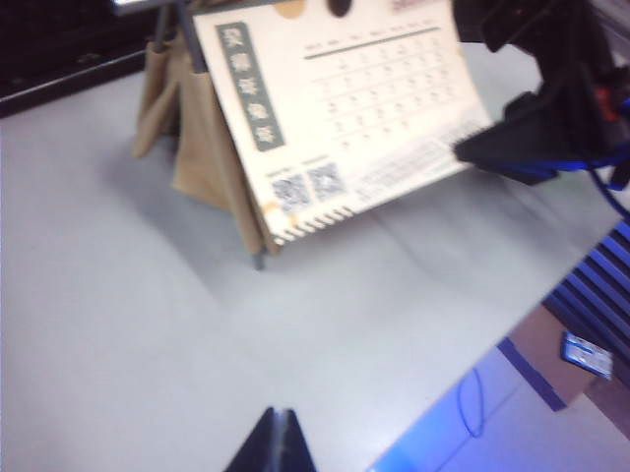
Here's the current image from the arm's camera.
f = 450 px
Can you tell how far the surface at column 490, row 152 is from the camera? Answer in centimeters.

The surface at column 490, row 152 sits about 27.5 centimeters away.

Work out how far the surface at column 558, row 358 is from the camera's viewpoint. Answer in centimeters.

That's 120.1 centimeters.

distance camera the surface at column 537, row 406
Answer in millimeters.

I'd estimate 1194 millimeters.

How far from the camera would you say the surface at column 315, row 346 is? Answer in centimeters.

I'd estimate 26.4 centimeters.

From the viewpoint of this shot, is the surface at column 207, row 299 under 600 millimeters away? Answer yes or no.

yes

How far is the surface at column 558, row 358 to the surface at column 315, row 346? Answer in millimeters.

Somewhere around 1160 millimeters.

